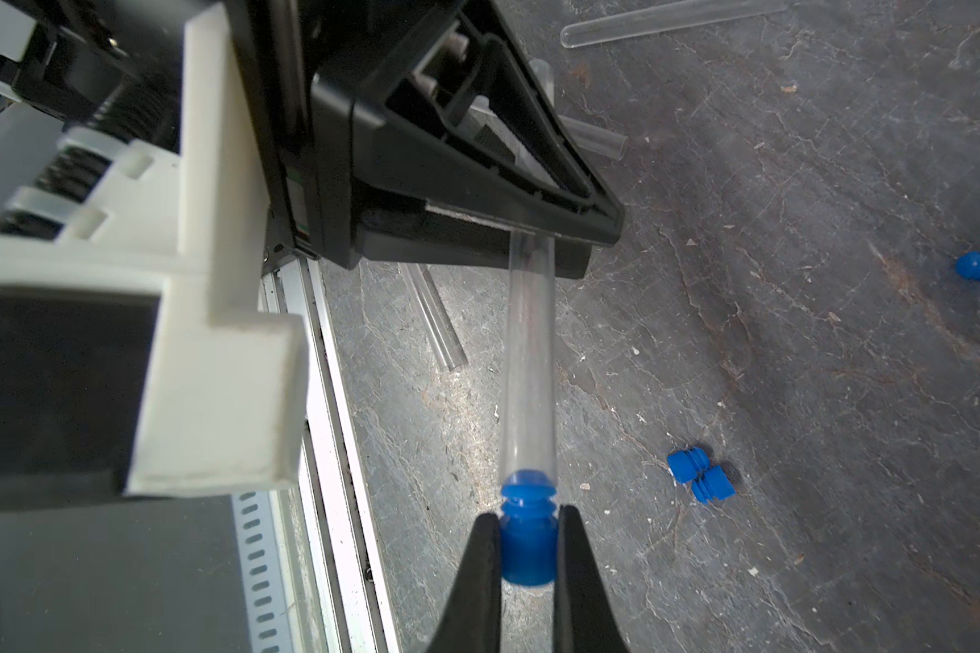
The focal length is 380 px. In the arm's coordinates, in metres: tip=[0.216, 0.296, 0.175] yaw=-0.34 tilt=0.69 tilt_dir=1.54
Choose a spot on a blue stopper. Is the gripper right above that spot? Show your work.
Blue stopper: pixel (528, 549)
Spot straight below the gripper: (519, 544)
Gap right in the picture ≈ 0.004 m
Gap up in the picture ≈ 0.001 m
Picture right, in the arm's axes = (cos(yaw), sin(yaw)) = (cos(-0.34), sin(-0.34)) = (0.943, -0.333)
Picture up, in the arm's axes = (-sin(yaw), cos(yaw)) = (0.333, 0.943)
Move = gap right × picture right + gap up × picture up = 0.004 × (0.943, -0.333) + 0.001 × (0.333, 0.943) = (0.004, 0.000) m
Target = tip + move = (0.216, 0.296) + (0.004, 0.000) = (0.220, 0.296) m
Distance to move = √(0.004² + 0.000²) = 0.004 m
Lined up (within 0.02 m)? 0.004 < 0.02, so yes
